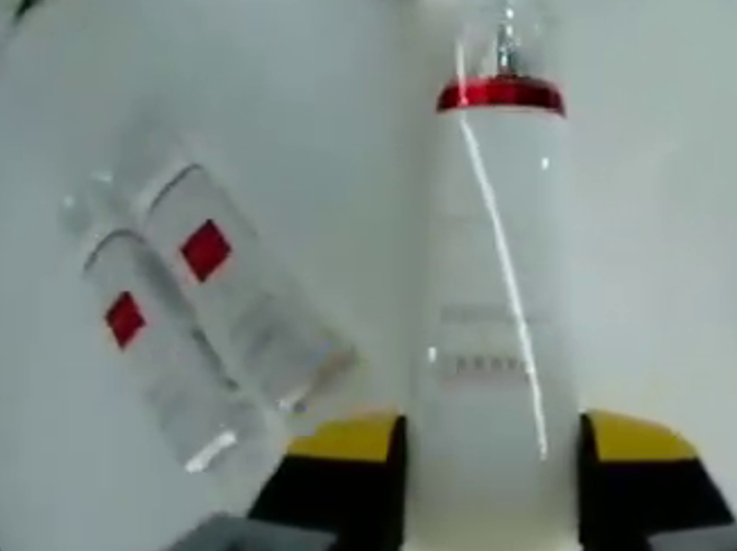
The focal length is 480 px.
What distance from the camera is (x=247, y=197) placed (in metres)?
0.172

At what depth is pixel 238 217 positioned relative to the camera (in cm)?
14.0

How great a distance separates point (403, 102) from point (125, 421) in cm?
16.6

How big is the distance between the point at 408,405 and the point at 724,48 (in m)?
0.193

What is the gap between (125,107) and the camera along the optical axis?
201mm

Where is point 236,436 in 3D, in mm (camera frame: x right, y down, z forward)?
(-40, 47, 130)

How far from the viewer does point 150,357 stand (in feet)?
0.449

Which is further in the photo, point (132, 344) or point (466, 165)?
point (132, 344)

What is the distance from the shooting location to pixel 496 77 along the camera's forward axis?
0.120m

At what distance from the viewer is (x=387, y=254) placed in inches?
6.14

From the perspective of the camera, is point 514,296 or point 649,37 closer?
point 514,296

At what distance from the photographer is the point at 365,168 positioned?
164 millimetres

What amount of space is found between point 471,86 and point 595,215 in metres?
0.062

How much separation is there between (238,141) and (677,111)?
172 mm

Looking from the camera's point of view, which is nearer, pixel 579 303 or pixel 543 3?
pixel 579 303

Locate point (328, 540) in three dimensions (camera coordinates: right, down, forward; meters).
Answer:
(-0.009, 0.042, 0.067)

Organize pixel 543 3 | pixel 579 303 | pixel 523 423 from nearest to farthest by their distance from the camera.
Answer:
pixel 523 423 → pixel 579 303 → pixel 543 3

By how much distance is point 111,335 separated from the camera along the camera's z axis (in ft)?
0.465

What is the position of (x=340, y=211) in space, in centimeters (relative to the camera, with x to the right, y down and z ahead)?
(-1.0, -2.2, 16.3)

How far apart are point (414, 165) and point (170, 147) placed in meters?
0.108

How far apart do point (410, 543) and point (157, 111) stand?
0.642 feet

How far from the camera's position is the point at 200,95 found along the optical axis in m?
0.190

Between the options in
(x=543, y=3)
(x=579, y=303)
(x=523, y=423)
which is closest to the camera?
(x=523, y=423)
